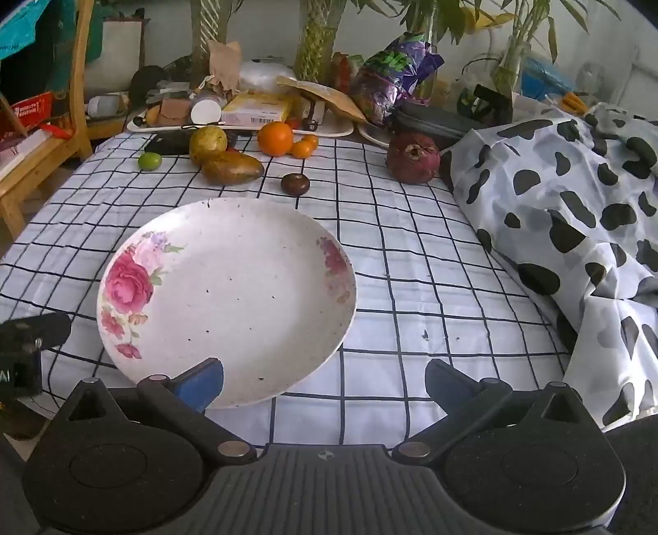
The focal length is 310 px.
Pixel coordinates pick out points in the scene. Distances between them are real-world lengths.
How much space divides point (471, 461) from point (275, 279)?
0.226 metres

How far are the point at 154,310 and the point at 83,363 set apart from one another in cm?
7.7

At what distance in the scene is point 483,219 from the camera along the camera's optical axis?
357 mm

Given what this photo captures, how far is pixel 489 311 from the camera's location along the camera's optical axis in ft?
0.909

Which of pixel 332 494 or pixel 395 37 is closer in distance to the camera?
pixel 332 494

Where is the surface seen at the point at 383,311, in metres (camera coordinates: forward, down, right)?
(0.259, 0.021, 0.049)

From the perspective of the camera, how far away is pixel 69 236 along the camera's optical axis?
25.9 centimetres

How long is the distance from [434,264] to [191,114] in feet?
1.461

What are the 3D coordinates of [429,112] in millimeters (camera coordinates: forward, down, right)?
(462, -307, 184)

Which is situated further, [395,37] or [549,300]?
[395,37]

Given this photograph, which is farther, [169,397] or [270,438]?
[270,438]

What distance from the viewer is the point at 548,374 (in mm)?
236

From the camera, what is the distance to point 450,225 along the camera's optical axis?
1.194 ft

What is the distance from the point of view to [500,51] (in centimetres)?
76.8

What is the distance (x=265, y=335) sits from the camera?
0.731ft

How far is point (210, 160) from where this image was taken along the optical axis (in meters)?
0.326

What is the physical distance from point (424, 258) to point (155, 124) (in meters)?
0.494

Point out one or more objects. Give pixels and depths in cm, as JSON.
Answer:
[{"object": "brown paper bag", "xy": [224, 61], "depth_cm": 43.8}, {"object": "yellow box", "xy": [257, 109], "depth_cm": 46.1}]
